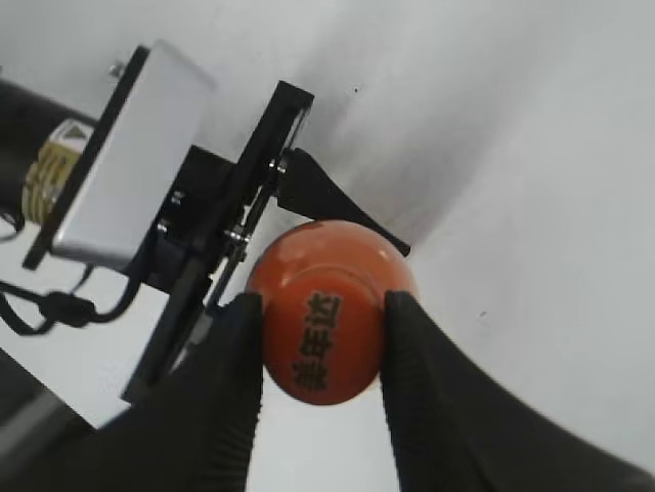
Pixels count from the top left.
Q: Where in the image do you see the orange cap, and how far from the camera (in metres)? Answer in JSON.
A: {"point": [319, 326], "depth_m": 0.105}
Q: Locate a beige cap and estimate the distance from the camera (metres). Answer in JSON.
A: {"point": null, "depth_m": null}
